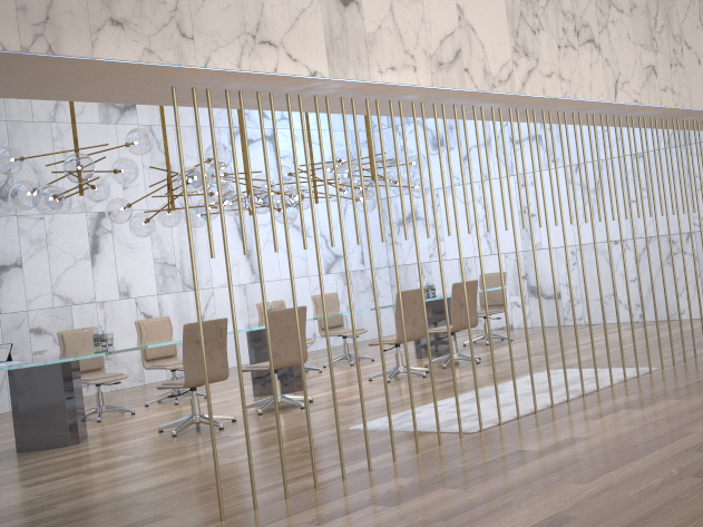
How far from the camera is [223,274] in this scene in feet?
50.7

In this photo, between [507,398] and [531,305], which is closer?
[507,398]

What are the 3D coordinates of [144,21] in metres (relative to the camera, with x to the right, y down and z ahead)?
(-1.07, -1.26, 5.18)

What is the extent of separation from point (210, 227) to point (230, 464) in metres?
2.31

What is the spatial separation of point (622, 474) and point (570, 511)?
2.50 ft

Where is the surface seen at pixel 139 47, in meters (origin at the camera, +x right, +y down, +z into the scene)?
(-1.09, -1.12, 5.14)

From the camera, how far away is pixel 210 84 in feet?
19.3

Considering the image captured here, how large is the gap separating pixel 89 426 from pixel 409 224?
8482 mm

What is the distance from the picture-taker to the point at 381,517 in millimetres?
5213

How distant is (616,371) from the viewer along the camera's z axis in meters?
9.50

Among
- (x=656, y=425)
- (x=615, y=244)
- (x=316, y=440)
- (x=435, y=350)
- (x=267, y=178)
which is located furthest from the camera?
(x=615, y=244)

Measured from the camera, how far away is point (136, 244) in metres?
14.4

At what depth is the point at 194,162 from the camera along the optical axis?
15.2 m

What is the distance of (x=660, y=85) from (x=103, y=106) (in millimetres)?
8165

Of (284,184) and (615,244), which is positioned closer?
(284,184)

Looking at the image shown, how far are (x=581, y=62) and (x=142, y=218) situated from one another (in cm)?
518

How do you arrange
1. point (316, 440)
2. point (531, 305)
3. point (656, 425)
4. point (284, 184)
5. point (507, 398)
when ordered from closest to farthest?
1. point (656, 425)
2. point (316, 440)
3. point (507, 398)
4. point (284, 184)
5. point (531, 305)

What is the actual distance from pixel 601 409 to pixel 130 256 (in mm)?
8511

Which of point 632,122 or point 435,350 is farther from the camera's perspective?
point 435,350

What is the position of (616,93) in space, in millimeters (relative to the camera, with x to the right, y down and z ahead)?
(2351, -1512, 8620)

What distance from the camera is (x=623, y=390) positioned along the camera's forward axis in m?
8.38

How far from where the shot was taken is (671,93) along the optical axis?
9.38m

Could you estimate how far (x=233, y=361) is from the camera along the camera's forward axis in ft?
50.6
